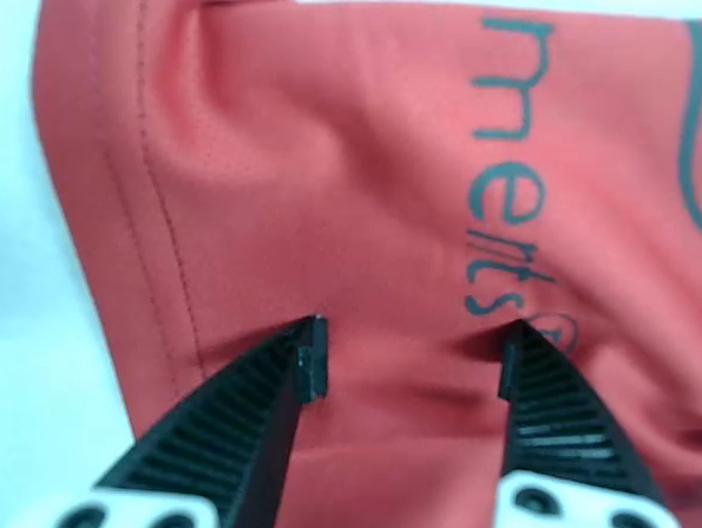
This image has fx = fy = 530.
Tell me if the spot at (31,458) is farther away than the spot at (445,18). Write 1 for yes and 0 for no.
1
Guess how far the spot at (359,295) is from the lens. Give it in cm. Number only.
11.7
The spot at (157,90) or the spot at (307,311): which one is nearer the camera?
spot at (157,90)
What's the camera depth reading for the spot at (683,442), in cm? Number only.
13.9
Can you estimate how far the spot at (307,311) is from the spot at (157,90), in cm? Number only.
5.5
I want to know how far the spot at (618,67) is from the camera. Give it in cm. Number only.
10.2
